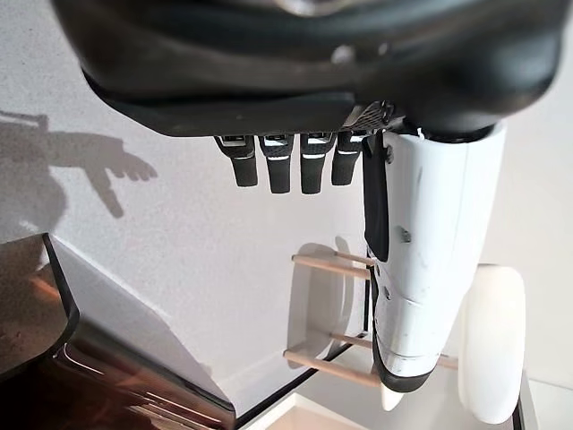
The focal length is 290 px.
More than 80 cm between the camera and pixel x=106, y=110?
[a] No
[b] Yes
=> [a]
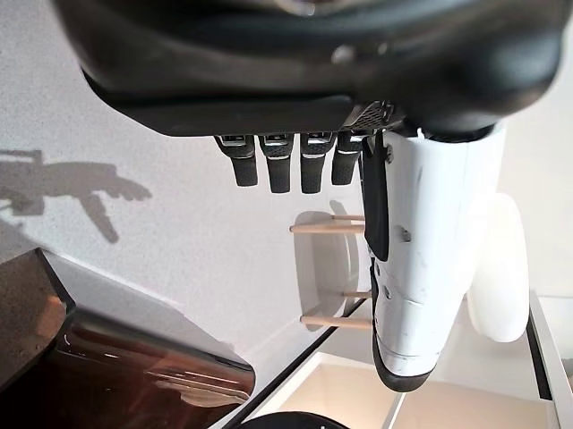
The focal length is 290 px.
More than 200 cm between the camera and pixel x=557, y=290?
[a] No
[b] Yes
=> [a]
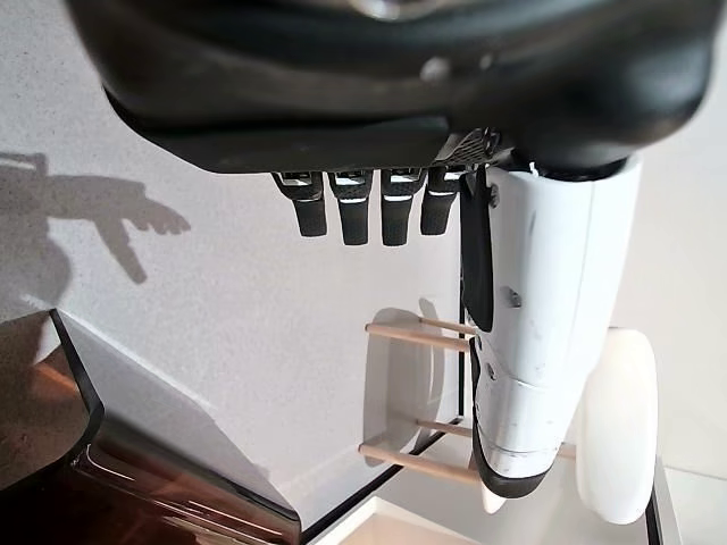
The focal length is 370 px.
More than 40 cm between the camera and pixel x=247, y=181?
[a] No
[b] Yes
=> [b]
